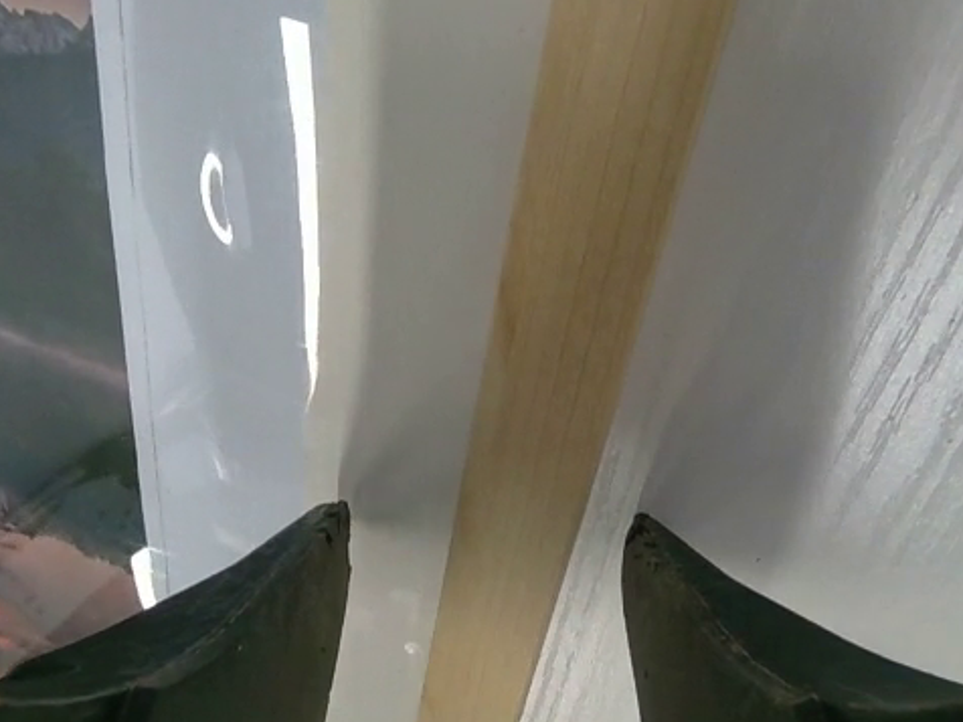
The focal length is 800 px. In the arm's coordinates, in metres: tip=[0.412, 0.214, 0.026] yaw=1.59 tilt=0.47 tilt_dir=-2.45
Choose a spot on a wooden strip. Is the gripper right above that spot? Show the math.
Wooden strip: pixel (640, 21)
Spot straight below the gripper: (487, 521)
Offset right in the image ≈ 0.023 m
Offset up in the image ≈ 0.086 m
Image right, in the arm's axes = (cos(yaw), sin(yaw)) = (cos(1.59), sin(1.59)) = (-0.019, 1.000)
Image up, in the arm's axes = (-sin(yaw), cos(yaw)) = (-1.000, -0.019)
Move = offset right × image right + offset up × image up = 0.023 × (-0.019, 1.000) + 0.086 × (-1.000, -0.019) = (-0.086, 0.021) m
Target = tip + move = (0.412, 0.214) + (-0.086, 0.021) = (0.326, 0.235) m
Length of the move = √((-0.086)² + 0.021²) = 0.089 m
Lined up (within 0.02 m)? 0.089 ≥ 0.02, so no
